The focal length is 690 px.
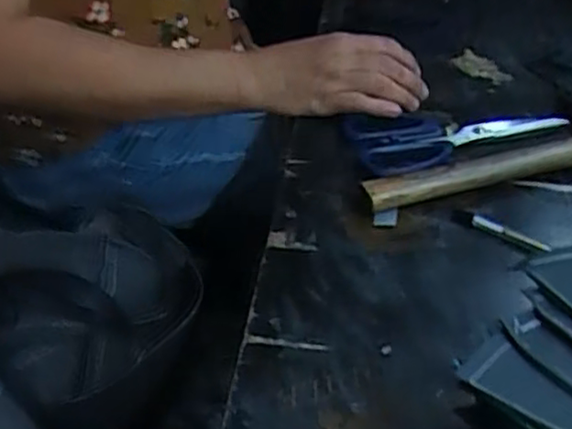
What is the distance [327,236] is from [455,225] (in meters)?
0.090

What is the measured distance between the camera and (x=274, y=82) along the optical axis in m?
0.611

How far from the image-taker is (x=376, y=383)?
0.383 meters

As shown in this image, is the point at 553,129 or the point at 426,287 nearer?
the point at 426,287

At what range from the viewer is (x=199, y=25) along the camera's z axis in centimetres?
74.7

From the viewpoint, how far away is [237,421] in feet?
1.190

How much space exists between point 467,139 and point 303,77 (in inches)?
5.92

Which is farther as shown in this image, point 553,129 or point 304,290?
point 553,129

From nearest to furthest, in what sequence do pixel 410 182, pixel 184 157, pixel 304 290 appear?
1. pixel 304 290
2. pixel 410 182
3. pixel 184 157

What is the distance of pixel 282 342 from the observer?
40.4cm

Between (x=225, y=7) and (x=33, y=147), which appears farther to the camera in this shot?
(x=225, y=7)

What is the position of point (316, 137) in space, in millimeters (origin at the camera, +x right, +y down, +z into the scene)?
(25, -63, 559)

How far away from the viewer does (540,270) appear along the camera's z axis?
295mm

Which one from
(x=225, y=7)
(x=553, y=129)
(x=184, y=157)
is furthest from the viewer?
(x=225, y=7)

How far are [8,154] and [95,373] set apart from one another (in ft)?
1.189

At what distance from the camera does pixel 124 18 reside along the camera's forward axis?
702 millimetres

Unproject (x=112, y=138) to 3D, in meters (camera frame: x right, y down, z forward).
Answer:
(-0.176, -0.077, 0.697)

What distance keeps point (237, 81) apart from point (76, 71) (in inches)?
5.34

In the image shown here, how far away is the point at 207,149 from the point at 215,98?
0.361 feet

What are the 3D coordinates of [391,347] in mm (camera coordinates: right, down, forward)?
(62, 78, 402)

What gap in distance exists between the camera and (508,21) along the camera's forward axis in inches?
26.74

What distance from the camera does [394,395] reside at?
377 millimetres

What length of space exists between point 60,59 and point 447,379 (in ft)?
1.291
